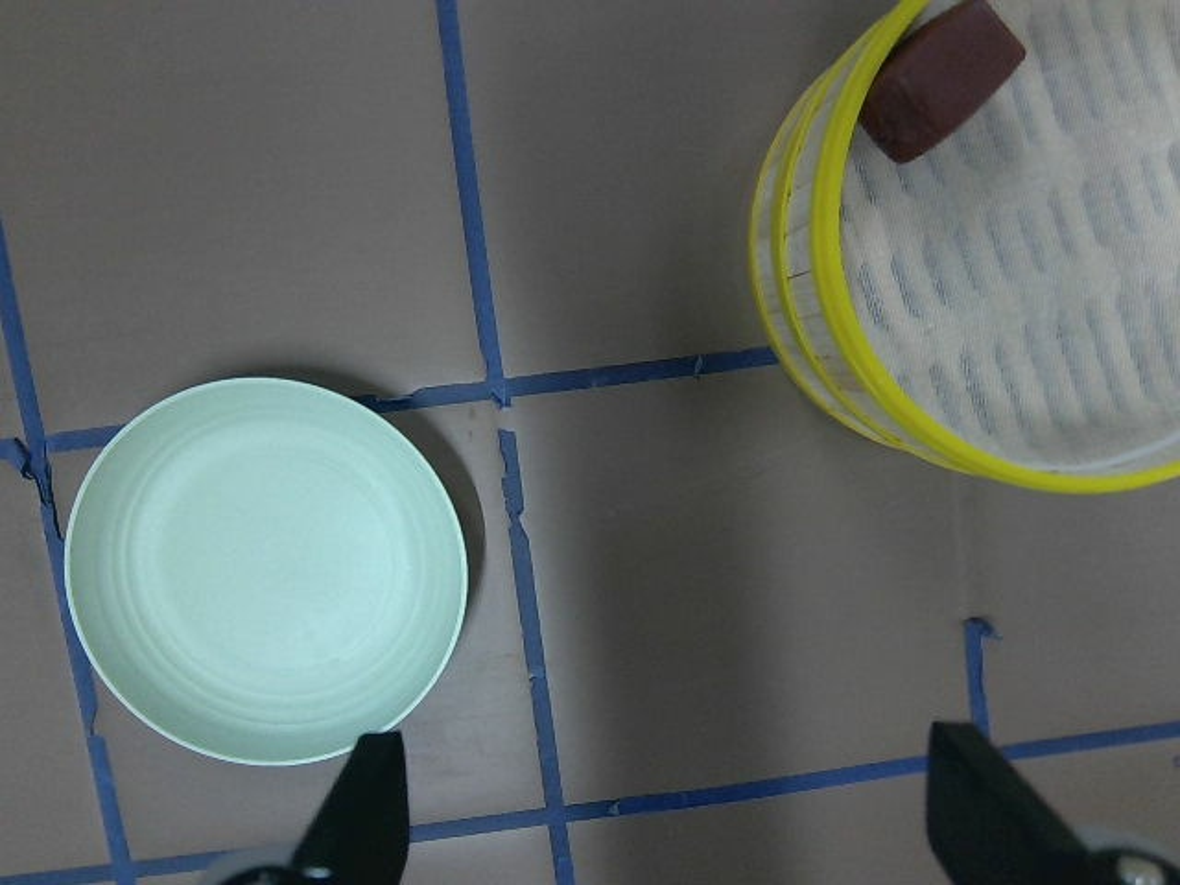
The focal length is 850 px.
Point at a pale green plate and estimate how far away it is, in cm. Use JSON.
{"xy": [268, 563], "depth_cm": 45.2}
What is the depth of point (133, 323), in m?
0.44
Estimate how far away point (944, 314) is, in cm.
36.5
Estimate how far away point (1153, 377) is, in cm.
37.2
